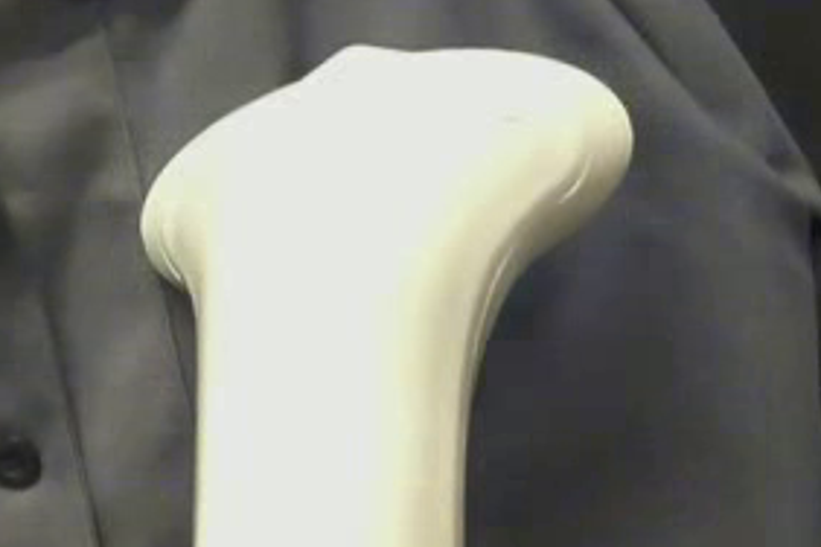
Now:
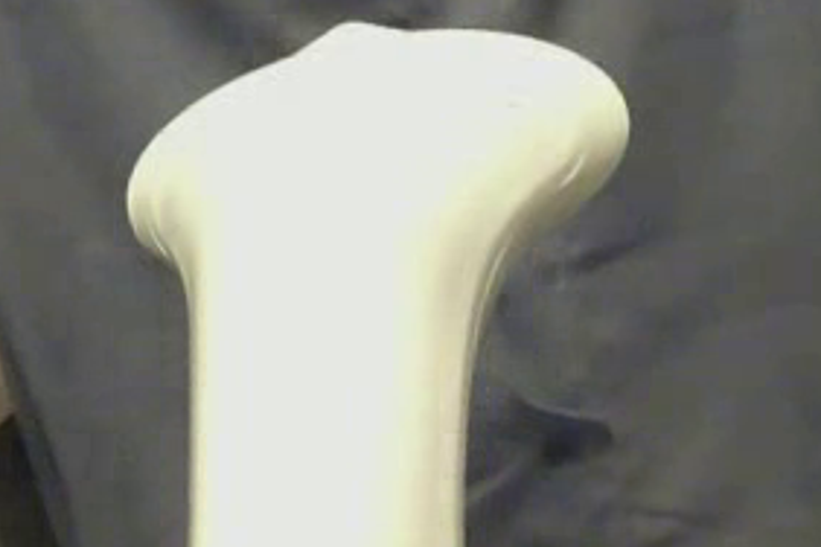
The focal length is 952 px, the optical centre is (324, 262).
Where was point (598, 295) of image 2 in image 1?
out of view
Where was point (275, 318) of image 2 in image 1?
moved
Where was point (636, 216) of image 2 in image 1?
out of view
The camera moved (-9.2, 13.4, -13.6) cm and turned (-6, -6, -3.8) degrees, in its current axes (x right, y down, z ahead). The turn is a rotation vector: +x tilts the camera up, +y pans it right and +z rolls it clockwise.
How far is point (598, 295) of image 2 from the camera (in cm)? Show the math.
Match in image 1: out of view, so can't triangulate
Depth ≈ 38.1 cm
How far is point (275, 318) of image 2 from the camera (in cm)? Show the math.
Match in image 1: it moved, so can't triangulate
Depth ≈ 12.7 cm
